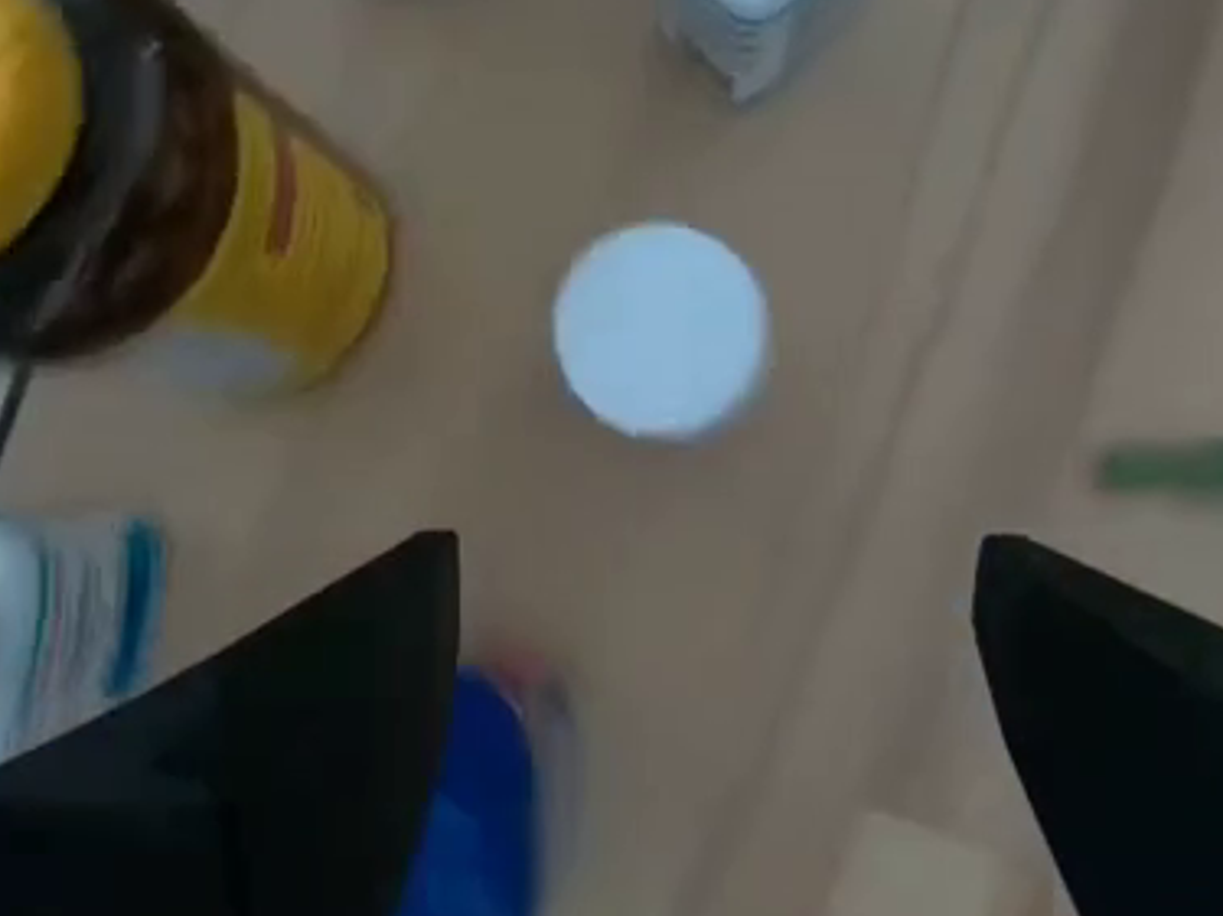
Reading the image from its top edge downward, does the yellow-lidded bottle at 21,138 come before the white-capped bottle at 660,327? Yes.
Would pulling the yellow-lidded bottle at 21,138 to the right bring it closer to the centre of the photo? Yes.
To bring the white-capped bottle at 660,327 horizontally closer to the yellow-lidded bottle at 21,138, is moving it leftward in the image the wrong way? No.
